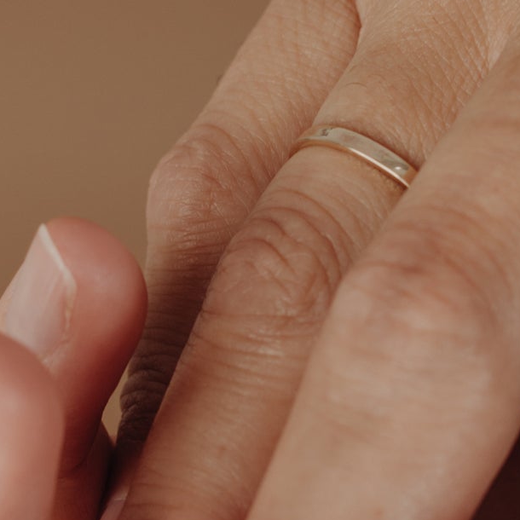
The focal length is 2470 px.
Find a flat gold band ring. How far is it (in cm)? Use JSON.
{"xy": [359, 151], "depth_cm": 25.6}
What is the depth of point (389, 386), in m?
0.221
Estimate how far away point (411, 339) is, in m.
0.221
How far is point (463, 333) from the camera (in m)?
0.222
